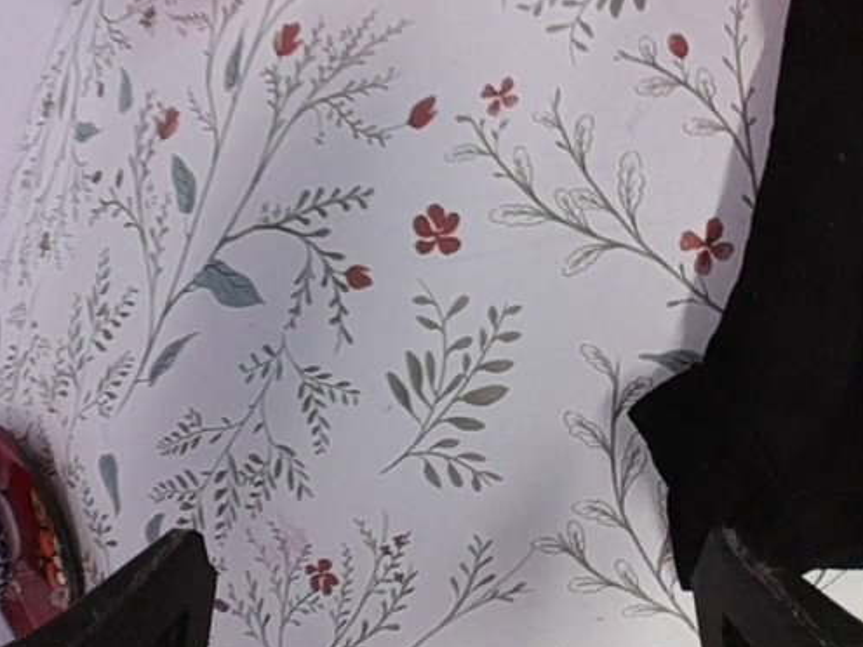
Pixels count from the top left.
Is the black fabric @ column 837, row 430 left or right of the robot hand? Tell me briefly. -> From what I can see, right.
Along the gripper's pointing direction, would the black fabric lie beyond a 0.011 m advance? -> Yes
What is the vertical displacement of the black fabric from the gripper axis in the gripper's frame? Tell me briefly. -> Nudge it 0.006 m up.
